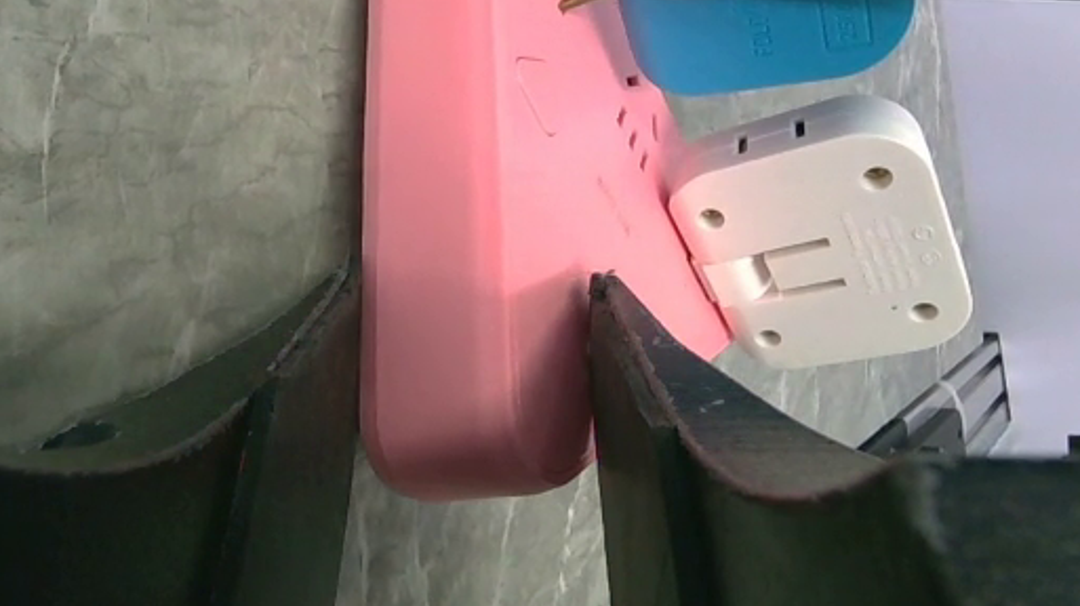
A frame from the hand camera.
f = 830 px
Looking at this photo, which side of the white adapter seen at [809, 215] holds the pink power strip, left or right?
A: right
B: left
B

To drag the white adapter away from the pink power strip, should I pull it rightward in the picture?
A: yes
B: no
A

